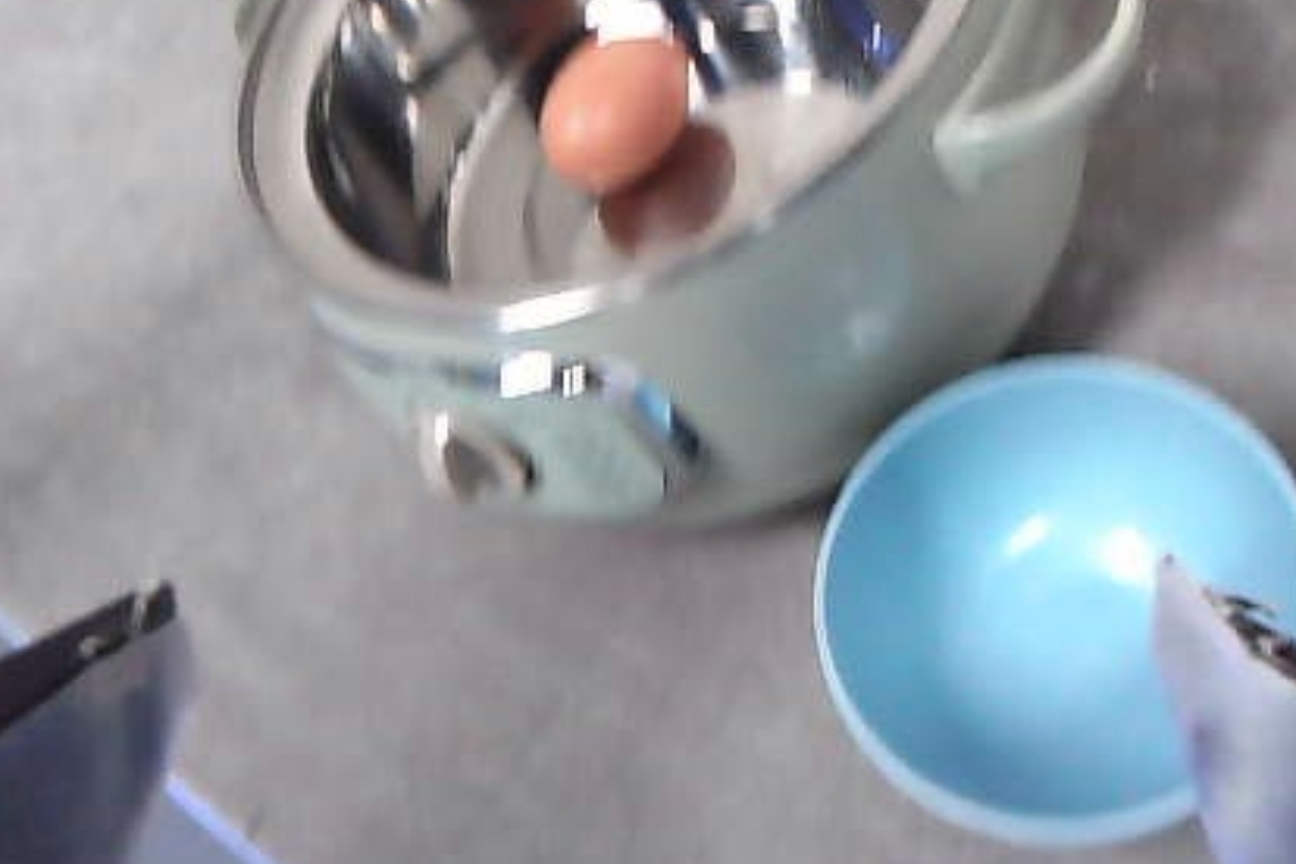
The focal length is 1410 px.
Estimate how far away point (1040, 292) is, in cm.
45.4
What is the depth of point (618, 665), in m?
0.44
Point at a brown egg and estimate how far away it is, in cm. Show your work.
Position in the image: (615, 104)
Edges: (613, 42), (613, 189)
Size in the image = 189 - 42 = 147 px
Real size ≈ 4.8 cm
Depth = focal length * real size / size in the image = 1410 * 4.8 / 147 = 46.0 cm
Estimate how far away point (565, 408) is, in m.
0.37
